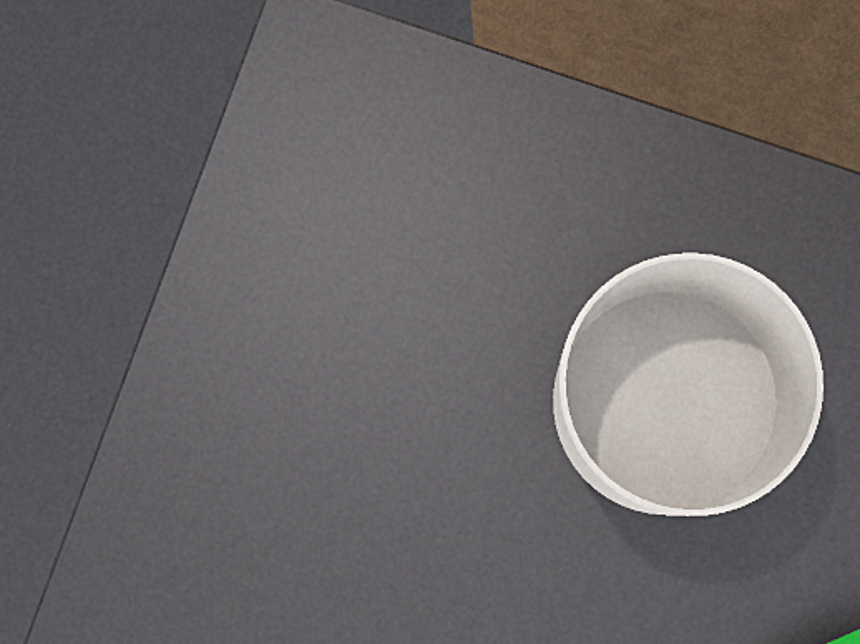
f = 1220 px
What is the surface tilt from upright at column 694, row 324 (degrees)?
90
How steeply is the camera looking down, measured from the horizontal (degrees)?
80
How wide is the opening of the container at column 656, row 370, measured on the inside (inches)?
4
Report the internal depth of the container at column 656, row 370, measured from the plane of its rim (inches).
3
